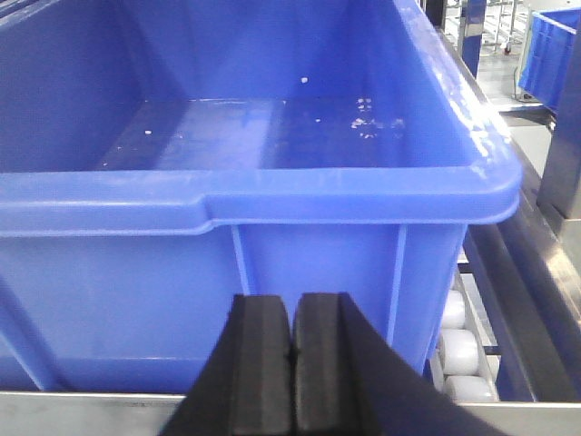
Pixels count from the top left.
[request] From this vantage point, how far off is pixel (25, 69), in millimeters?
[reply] 397 millimeters
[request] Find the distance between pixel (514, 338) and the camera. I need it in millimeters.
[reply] 343 millimeters
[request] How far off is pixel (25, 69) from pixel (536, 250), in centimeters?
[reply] 44.6 centimeters
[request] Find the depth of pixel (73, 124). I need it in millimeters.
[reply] 467 millimeters
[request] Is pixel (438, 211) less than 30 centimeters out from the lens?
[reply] yes
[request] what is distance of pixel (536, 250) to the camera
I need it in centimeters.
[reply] 33.6 centimeters
